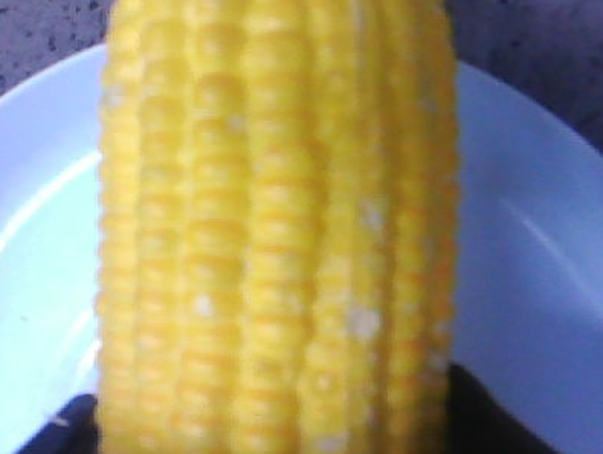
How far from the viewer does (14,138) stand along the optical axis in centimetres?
16.0

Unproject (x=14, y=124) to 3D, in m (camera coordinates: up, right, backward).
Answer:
(0.022, -0.061, -0.158)

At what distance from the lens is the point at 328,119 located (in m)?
0.090

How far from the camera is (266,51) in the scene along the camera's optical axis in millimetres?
91

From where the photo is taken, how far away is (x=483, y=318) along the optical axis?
0.152 meters

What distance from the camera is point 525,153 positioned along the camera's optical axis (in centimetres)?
14.0

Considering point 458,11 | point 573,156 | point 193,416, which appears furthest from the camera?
point 458,11

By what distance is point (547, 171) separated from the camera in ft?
0.458

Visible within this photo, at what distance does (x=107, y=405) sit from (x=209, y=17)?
51 mm

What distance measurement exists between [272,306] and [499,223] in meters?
0.073

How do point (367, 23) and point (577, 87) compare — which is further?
point (577, 87)

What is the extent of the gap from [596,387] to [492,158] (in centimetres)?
4.7

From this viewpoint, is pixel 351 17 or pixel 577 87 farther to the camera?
pixel 577 87

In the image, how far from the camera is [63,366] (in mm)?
167

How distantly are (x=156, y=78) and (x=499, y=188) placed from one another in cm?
7.7

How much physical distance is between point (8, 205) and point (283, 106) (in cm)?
10.0

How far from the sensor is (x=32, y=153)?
0.535 ft

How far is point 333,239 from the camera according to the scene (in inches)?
3.56

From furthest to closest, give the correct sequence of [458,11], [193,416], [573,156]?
1. [458,11]
2. [573,156]
3. [193,416]

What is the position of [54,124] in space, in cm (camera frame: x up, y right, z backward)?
(2.2, -5.3, -16.0)

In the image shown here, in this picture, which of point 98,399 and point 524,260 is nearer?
point 98,399

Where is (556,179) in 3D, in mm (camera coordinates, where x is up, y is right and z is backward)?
(9, 46, -139)

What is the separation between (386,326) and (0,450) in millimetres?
116
